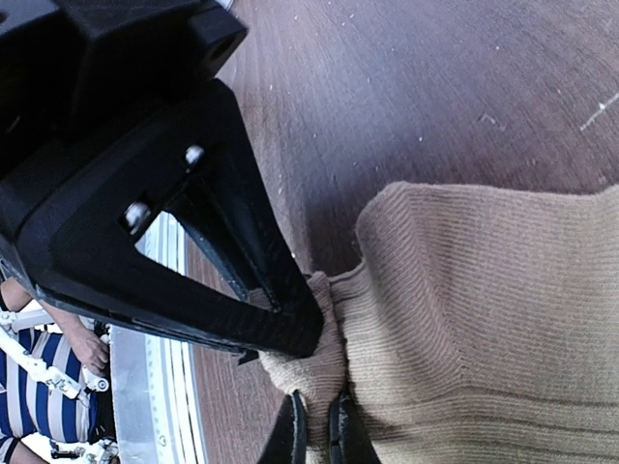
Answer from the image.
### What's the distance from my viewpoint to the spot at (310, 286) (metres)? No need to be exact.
I'd say 0.10 m.

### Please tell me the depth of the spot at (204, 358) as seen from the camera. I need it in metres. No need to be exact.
Looks like 0.19 m.

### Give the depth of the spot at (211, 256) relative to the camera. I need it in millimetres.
It's roughly 107 mm from the lens.

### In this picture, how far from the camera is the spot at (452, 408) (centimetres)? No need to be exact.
About 6 cm from the camera.

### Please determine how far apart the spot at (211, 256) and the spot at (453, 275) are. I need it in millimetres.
About 76 mm apart.

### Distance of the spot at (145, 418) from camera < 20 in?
yes

